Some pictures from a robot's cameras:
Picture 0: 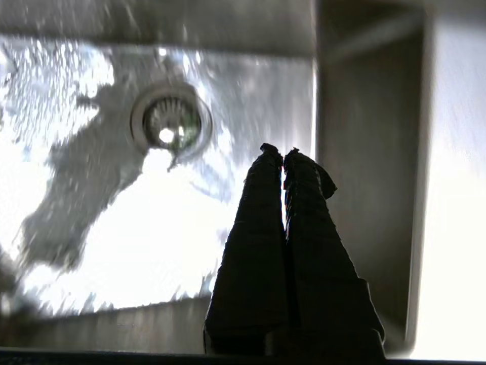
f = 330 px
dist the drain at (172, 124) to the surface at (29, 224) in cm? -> Roughly 23.5 centimetres.
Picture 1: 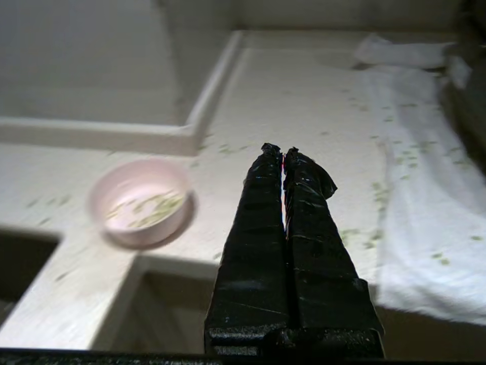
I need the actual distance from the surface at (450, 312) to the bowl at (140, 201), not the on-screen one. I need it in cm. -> Roughly 37.0 centimetres.
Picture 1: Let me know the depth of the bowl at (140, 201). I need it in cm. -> Roughly 42.9 centimetres.
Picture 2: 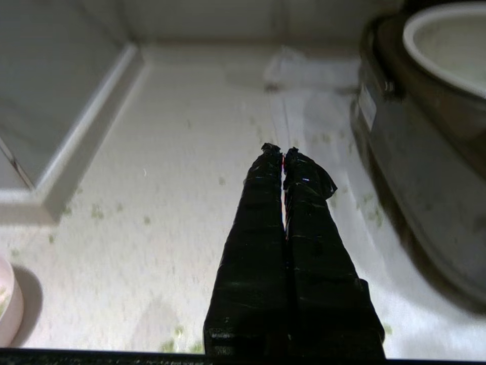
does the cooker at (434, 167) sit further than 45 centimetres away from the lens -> No.
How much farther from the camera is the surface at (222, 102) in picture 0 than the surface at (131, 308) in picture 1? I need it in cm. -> 10.4 centimetres.
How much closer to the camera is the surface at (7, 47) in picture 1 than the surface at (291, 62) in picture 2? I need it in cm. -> 15.4 centimetres.
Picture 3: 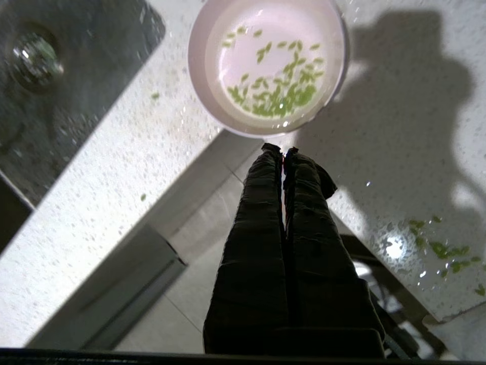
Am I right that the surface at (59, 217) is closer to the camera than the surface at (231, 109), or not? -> No.
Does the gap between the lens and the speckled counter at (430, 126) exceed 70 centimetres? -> No.
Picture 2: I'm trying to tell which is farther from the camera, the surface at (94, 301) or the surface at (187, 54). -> The surface at (187, 54).
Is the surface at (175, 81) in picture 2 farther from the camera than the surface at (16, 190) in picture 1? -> Yes.
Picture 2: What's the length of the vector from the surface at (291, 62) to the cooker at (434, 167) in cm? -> Roughly 38.5 centimetres.
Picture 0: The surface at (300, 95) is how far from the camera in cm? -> Roughly 53.2 centimetres.
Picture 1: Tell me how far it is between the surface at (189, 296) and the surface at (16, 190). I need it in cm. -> Roughly 28.8 centimetres.
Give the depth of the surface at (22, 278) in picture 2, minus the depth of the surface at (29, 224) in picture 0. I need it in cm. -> -10.5 centimetres.
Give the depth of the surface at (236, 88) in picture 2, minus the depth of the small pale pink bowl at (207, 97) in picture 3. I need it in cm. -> 29.9 centimetres.
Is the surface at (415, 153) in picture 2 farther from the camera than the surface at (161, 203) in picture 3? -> No.
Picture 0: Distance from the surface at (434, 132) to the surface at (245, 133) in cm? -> Roughly 26.3 centimetres.
